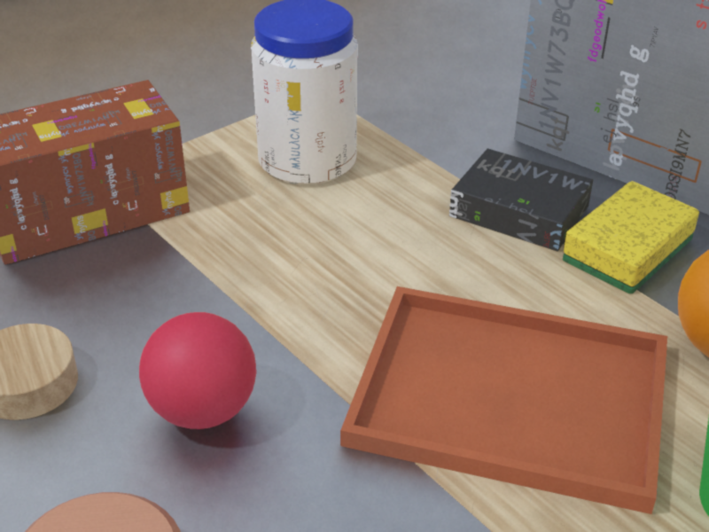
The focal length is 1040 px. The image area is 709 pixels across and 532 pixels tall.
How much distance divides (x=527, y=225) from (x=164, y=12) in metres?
0.487

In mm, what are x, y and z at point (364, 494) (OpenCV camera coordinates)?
(6, 125, 571)

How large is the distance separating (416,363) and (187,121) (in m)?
0.344

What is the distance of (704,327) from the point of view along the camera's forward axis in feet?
2.033

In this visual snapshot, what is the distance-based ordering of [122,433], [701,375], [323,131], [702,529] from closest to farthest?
[702,529], [122,433], [701,375], [323,131]

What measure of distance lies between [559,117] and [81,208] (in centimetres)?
37.0

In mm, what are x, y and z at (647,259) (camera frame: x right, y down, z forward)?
(195, -4, 694)

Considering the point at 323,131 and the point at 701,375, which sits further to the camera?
the point at 323,131

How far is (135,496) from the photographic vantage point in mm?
525

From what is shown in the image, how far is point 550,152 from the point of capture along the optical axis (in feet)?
2.749

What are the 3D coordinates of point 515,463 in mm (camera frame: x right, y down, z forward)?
(88, 108, 571)

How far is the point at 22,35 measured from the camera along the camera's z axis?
3.270ft

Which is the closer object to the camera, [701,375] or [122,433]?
[122,433]

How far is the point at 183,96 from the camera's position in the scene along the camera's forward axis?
909mm

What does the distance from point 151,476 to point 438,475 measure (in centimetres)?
16.0

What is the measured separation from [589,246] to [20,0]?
0.663 m

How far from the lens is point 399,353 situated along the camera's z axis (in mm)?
653

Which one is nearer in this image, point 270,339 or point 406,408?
point 406,408

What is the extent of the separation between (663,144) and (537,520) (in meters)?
0.336

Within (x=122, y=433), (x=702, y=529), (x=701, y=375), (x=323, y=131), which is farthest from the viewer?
(x=323, y=131)

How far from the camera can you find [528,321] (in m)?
0.668

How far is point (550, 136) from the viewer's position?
2.721 ft

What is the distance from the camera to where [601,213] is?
73.1 cm
